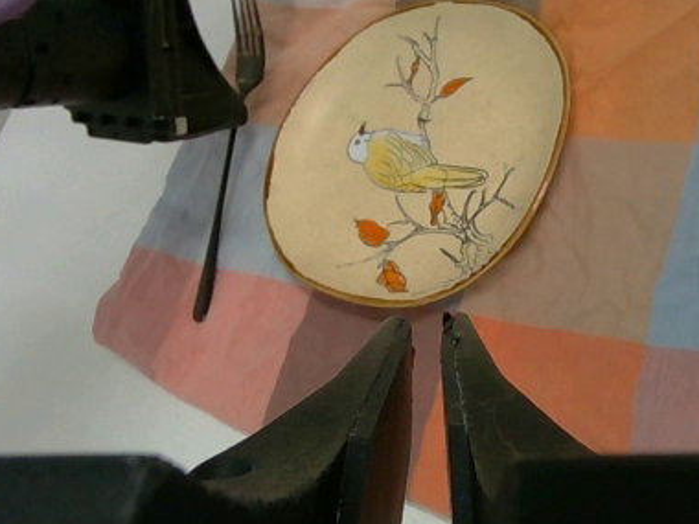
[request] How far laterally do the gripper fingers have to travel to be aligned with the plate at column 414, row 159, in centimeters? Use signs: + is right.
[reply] -1.6
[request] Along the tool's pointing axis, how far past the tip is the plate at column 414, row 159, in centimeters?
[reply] 22.9
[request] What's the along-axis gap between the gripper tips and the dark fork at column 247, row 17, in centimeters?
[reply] 38.2
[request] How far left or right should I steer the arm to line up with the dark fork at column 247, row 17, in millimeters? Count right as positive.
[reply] -142
